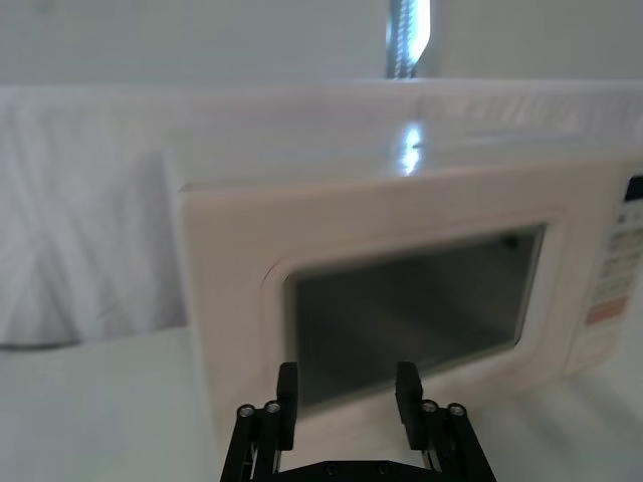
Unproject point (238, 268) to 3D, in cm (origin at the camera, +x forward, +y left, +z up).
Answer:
(23.0, 5.0, -1.6)

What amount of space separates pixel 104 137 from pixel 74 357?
274mm

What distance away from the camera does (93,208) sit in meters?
0.512

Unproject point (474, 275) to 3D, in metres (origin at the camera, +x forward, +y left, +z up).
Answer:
(0.321, -0.121, -0.028)

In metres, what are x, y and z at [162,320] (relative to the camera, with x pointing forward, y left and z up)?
(0.593, 0.243, -0.120)

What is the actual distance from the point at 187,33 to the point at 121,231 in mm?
368

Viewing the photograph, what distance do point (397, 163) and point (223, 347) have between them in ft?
0.551

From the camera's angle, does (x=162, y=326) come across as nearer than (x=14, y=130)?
No

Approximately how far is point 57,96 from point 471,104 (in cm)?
58.2

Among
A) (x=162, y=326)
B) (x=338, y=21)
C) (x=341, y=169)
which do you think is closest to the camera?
(x=341, y=169)

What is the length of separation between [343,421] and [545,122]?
639 mm

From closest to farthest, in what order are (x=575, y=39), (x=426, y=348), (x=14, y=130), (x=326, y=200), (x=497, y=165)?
(x=326, y=200) → (x=497, y=165) → (x=426, y=348) → (x=14, y=130) → (x=575, y=39)

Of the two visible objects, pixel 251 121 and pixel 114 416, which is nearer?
pixel 114 416

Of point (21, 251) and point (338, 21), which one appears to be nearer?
point (21, 251)

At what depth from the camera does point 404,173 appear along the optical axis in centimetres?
25.7

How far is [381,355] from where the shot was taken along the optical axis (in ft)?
1.039

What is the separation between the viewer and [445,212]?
0.891 feet

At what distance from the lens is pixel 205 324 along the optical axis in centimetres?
23.6

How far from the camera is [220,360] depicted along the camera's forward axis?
249mm

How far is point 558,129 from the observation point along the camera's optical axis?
71.2 centimetres

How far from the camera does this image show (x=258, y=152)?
1.033 ft

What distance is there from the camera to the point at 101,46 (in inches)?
24.49

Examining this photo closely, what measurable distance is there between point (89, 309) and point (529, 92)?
77.2 centimetres
